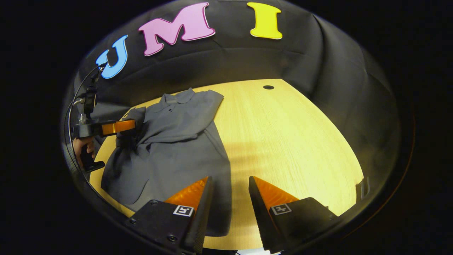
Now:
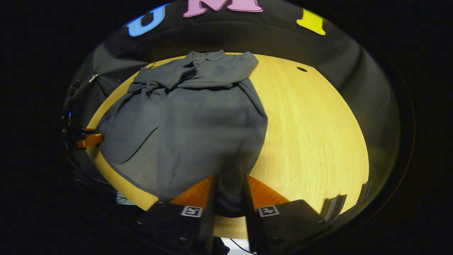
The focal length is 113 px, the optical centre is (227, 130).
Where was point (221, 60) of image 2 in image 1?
[190, 102]
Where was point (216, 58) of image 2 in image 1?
[186, 100]
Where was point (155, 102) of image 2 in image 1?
[141, 158]
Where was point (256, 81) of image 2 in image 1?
[221, 122]
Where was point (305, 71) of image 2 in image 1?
[272, 87]
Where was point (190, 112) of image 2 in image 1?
[169, 166]
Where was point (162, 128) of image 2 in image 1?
[152, 182]
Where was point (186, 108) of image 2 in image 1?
[165, 163]
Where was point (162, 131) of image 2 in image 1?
[153, 184]
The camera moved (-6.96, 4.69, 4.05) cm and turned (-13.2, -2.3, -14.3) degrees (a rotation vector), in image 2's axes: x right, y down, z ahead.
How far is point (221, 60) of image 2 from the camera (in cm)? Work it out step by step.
Match in image 1: (190, 102)
Lens distortion: too large to triangulate
Depth by eye ≈ 40.0 cm
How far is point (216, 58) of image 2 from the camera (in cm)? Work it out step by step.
Match in image 1: (186, 100)
Lens distortion: too large to triangulate
Depth by eye ≈ 41.4 cm
